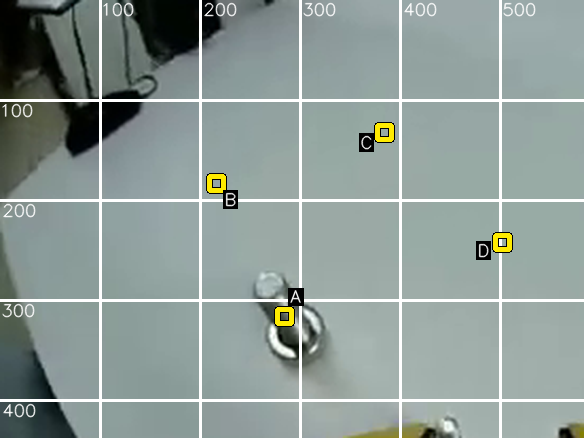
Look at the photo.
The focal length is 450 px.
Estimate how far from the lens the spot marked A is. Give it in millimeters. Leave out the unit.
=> 235
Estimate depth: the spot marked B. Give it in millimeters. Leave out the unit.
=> 396
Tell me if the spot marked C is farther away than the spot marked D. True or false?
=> true
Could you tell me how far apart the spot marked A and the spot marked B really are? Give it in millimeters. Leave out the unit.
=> 191
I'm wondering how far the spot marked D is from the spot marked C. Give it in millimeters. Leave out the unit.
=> 153
